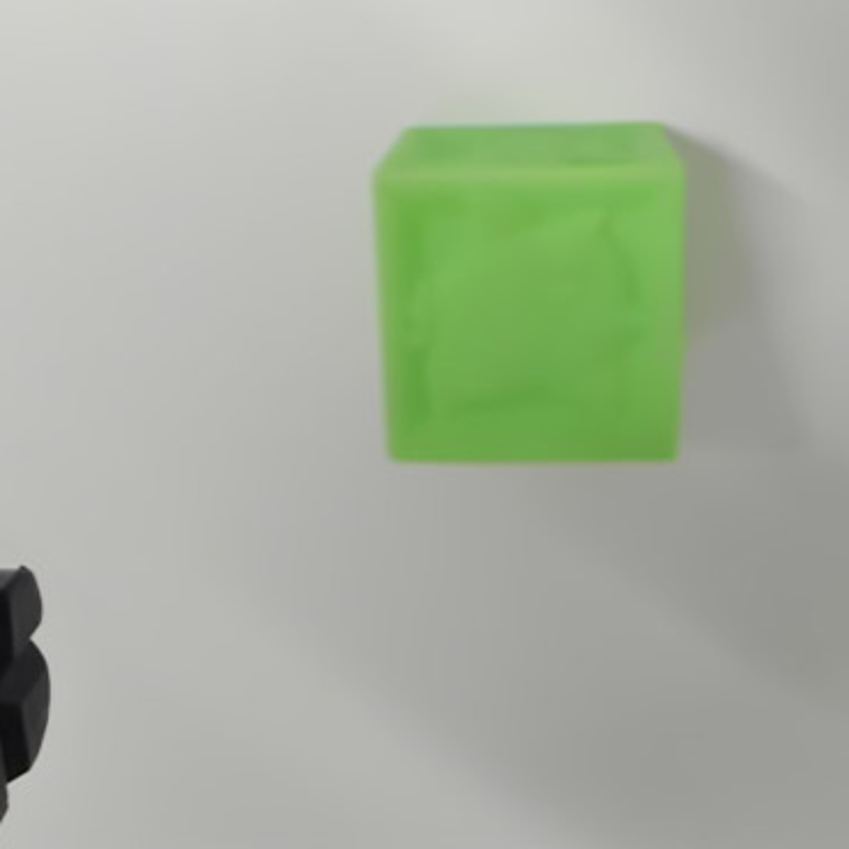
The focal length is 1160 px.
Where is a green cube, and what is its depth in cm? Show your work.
Position in the image: (528, 240)
Edge pixels: (380, 292), (682, 292)
Apparent size = 682 − 380 = 302 px
Actual size ≈ 5.4 cm
Depth = focal length × actual size / apparent size = 1160 × 5.4 / 302 = 20.7 cm
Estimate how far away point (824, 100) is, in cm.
24.9
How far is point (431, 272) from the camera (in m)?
0.21
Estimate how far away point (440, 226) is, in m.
0.20
